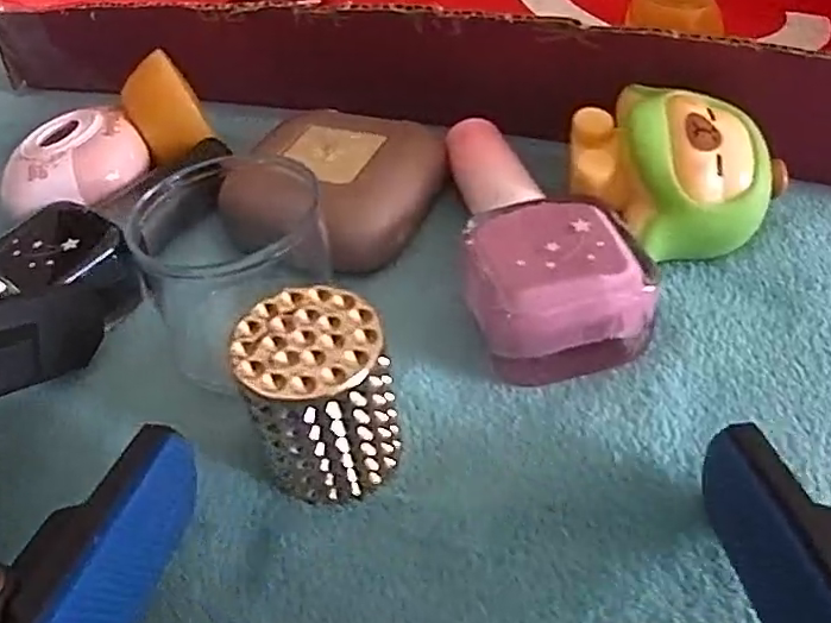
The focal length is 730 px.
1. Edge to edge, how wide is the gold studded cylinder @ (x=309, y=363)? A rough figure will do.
2 cm
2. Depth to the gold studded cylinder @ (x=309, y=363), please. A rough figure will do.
11 cm from the camera.
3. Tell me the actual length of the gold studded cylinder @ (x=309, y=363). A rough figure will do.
That's around 4 cm.
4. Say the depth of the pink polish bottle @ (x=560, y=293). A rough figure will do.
Depth: 14 cm.
